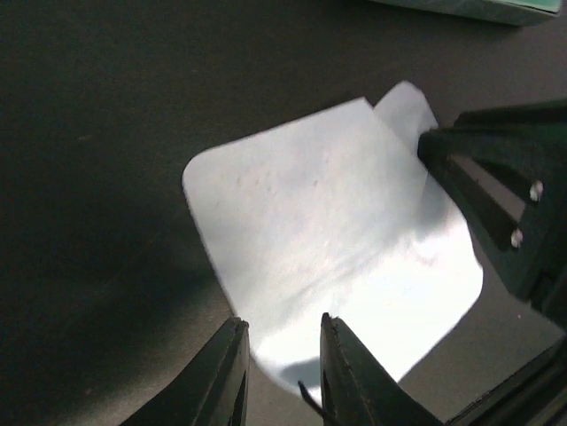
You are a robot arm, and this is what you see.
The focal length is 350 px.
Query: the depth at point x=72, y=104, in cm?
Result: 9.6 cm
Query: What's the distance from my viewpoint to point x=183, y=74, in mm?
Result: 112 mm
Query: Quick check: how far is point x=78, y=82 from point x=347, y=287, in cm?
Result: 12.3 cm
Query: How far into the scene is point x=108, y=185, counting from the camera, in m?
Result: 0.102 m
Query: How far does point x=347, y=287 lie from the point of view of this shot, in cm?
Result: 15.1 cm
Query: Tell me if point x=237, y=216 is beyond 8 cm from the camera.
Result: Yes
